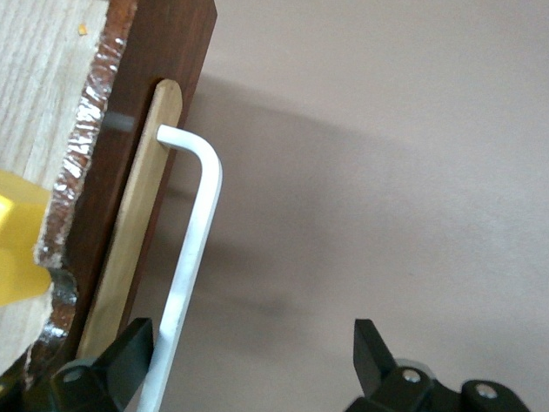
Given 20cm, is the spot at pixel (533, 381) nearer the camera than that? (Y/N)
N
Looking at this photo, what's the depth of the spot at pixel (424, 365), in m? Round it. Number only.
0.27
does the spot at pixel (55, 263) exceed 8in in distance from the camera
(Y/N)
N
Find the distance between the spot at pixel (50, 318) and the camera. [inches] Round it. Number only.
5
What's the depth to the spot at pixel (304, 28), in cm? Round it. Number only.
30
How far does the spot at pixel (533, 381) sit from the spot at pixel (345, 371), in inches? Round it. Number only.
6
